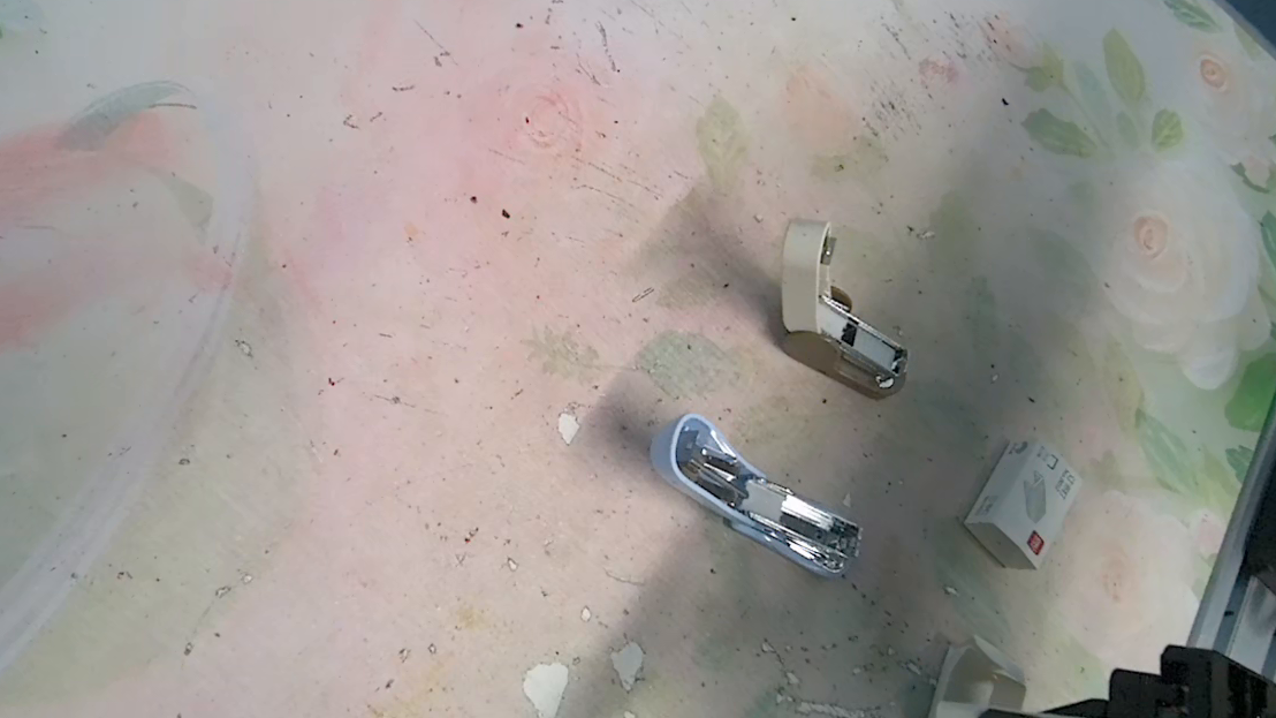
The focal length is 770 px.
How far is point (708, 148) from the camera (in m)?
0.395
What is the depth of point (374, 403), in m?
0.320
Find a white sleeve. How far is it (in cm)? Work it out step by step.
Location: (1025, 500)
Endpoints: (994, 558), (1054, 451)
Size in the image = sqrt((1054 - 994)^2 + (558 - 451)^2) = 123 px
Real size ≈ 5.8 cm
Depth = focal length * real size / size in the image = 770 * 5.8 / 123 = 36.3 cm
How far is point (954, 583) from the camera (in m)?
0.365
